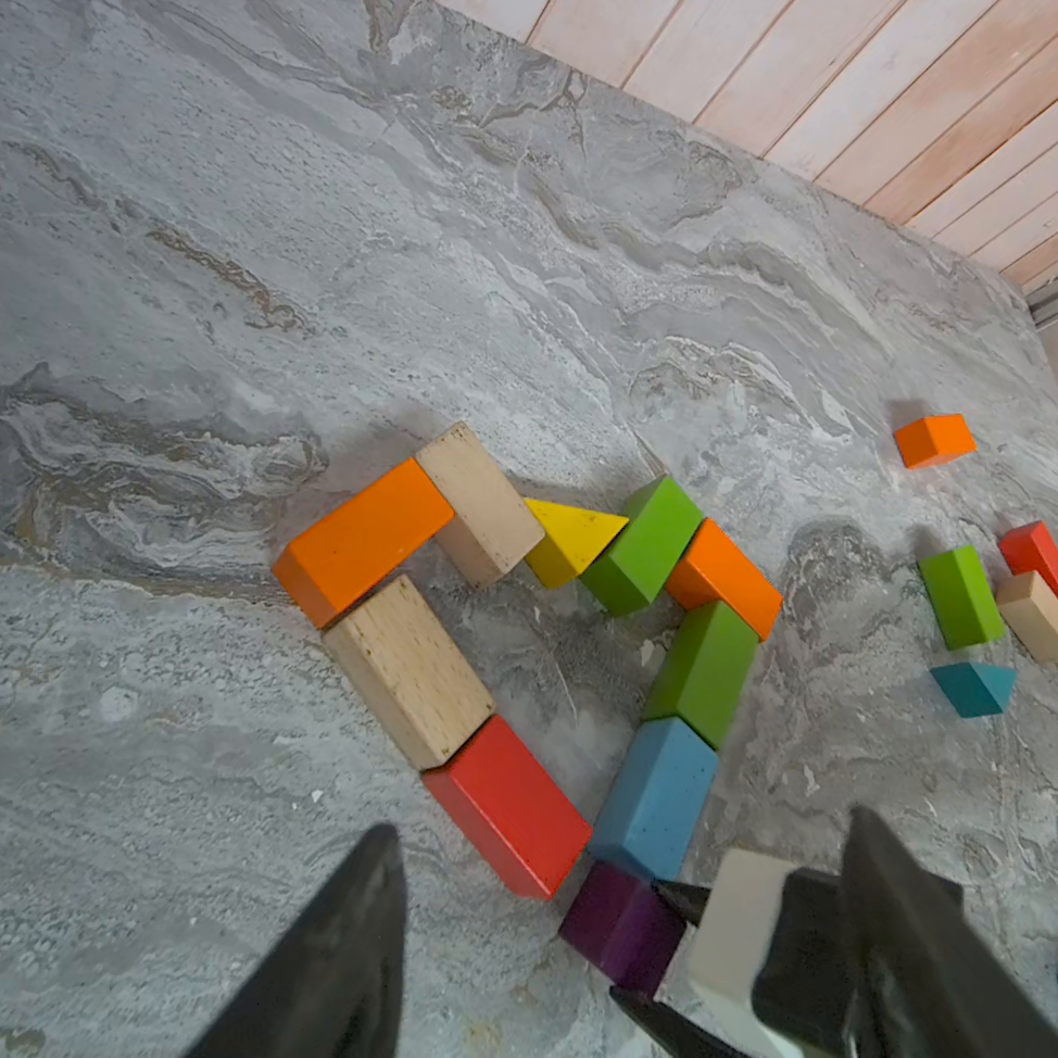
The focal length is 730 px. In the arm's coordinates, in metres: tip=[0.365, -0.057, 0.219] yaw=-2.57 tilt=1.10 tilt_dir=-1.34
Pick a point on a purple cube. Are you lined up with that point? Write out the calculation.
Purple cube: pixel (621, 924)
Where the gripper would land if it went straight down: (286, 872)
Offset right in the picture ~ 0.115 m
Offset up in the picture ~ -0.015 m
Picture right, in the arm's axes = (cos(yaw), sin(yaw)) = (cos(-2.57), sin(-2.57)) = (-0.841, -0.541)
Picture up, in the arm's axes = (-sin(yaw), cos(yaw)) = (0.541, -0.841)
Move = offset right * picture right + offset up * picture up = 0.115 * (-0.841, -0.541) + (-0.015) * (0.541, -0.841) = (-0.105, -0.050) m
New position = tip + move = (0.365, -0.057) + (-0.105, -0.050) = (0.260, -0.107) m
Distance to move = sqrt((-0.105)**2 + (-0.050)**2) = 0.116 m
Lined up (within 0.02 m)? 0.116 >= 0.02, so no
